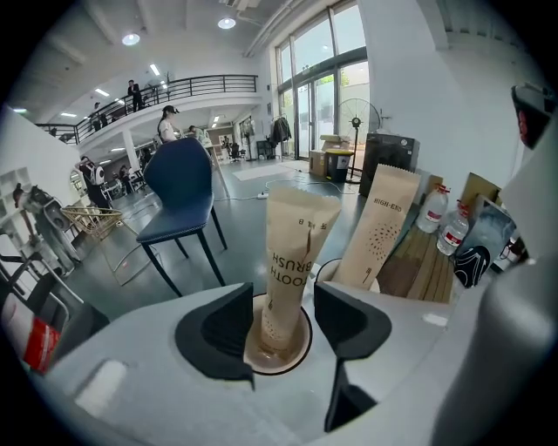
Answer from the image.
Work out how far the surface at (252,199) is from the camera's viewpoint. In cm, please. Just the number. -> 174.1
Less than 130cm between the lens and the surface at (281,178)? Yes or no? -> no
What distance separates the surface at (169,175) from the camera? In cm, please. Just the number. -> 65.4
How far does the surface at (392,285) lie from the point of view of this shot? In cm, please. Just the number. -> 73.5
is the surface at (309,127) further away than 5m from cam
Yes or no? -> no
